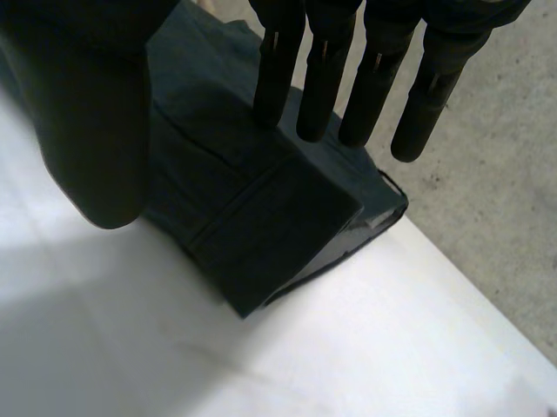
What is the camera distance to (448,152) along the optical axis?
541 millimetres

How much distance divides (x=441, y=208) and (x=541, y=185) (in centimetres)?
13.4

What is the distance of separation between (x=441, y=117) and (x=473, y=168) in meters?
0.093

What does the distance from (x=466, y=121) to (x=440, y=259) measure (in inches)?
8.54

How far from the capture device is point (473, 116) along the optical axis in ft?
1.707

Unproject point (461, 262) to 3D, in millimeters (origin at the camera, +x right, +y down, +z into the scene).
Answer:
(297, 91, 544)

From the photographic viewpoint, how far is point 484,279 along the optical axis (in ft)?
1.738

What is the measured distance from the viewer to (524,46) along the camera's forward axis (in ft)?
1.586

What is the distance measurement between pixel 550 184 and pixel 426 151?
17.3 centimetres

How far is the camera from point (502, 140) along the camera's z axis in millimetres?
502

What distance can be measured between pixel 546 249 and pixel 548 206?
63 mm

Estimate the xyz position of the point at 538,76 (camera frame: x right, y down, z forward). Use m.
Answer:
(0.369, -0.181, 0.477)

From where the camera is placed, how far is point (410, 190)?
576mm

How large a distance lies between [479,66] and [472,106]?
0.195 feet

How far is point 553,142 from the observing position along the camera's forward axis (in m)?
0.472

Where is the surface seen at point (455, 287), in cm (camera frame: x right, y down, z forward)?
(25.2, 11.4, 47.7)

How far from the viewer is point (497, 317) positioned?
0.496m

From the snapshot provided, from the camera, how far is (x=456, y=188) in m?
0.539
